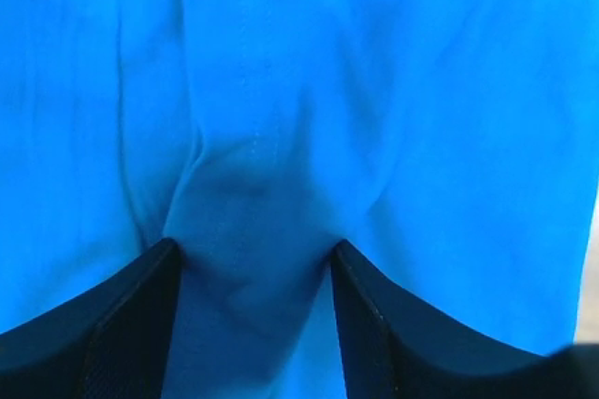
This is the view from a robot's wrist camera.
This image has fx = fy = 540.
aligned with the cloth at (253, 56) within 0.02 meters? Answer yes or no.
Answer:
No
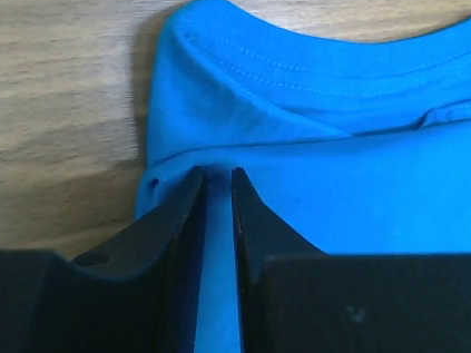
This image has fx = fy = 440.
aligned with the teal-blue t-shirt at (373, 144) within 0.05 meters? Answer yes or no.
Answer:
No
